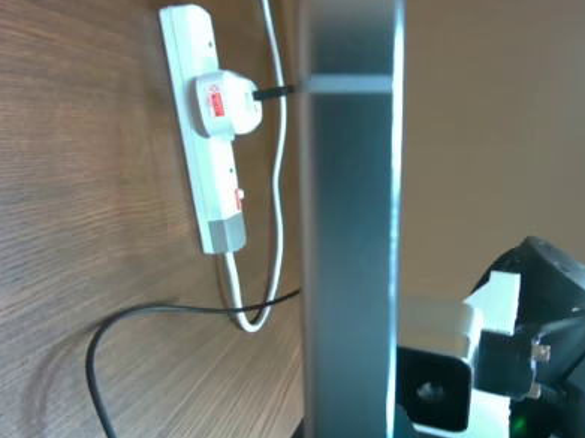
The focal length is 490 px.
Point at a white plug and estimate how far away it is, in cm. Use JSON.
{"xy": [231, 111], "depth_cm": 37.7}
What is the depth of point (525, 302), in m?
0.227
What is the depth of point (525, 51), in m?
0.737
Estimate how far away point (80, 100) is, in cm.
28.2
